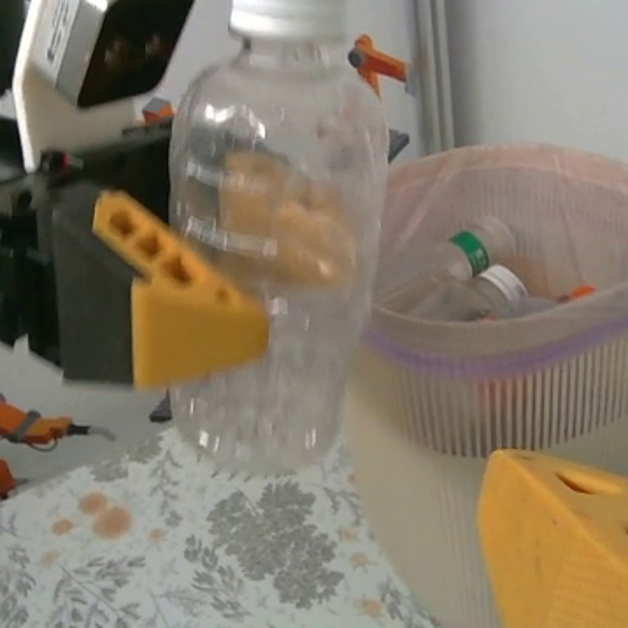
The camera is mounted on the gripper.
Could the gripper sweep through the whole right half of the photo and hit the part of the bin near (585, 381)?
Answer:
Yes.
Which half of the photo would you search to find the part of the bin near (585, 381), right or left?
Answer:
Right.
